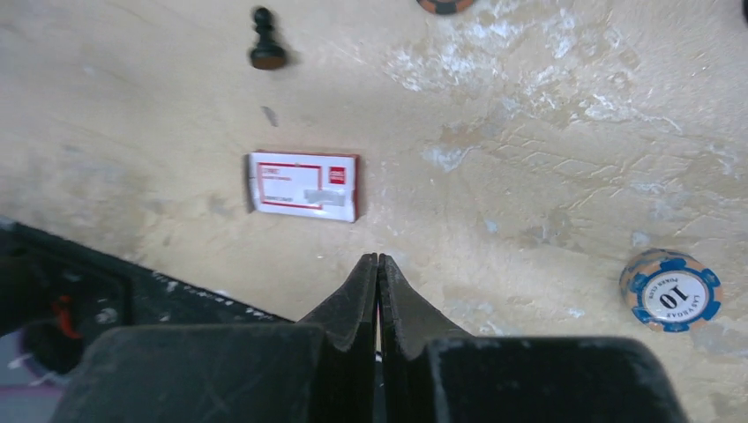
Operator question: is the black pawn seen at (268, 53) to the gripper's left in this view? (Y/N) Y
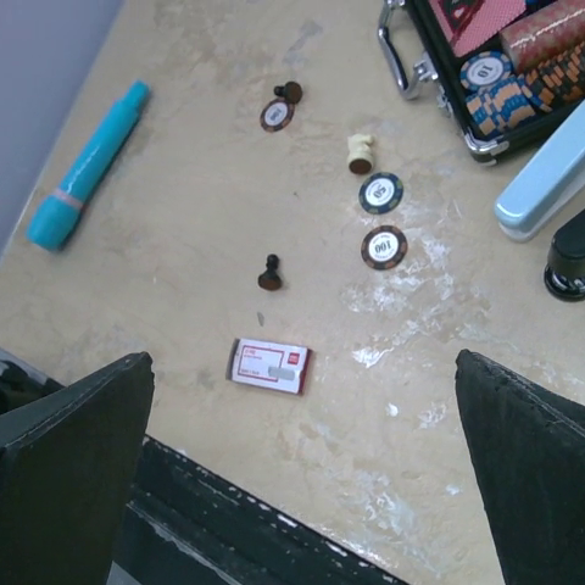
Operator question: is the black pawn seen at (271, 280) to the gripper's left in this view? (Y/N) Y
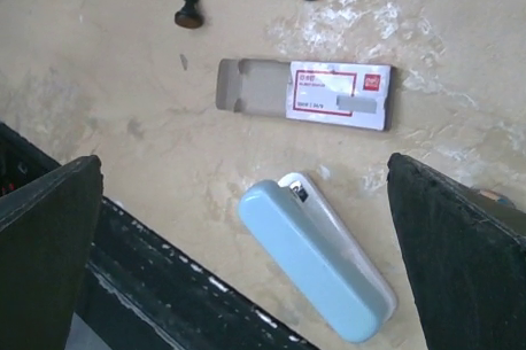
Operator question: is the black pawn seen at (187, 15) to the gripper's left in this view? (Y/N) Y
